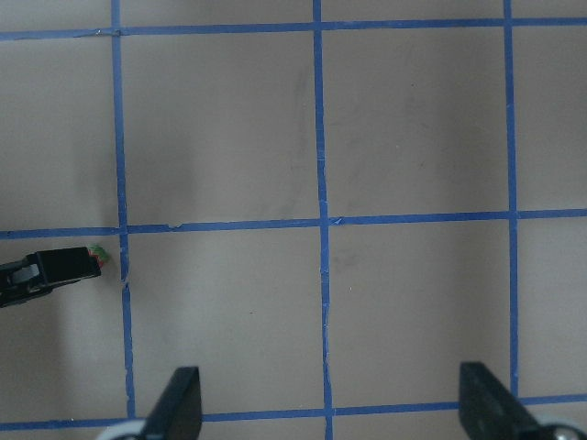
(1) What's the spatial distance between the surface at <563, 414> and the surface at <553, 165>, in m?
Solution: Somewhere around 0.317 m.
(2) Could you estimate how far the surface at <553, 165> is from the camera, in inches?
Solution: It's about 20.7 in away.
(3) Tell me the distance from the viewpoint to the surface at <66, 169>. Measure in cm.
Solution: About 50.7 cm.
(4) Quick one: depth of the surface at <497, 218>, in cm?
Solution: The depth is 52.6 cm.
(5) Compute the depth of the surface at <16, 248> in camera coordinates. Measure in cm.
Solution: The camera is 50.9 cm from the surface at <16, 248>.
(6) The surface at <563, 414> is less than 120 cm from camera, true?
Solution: yes
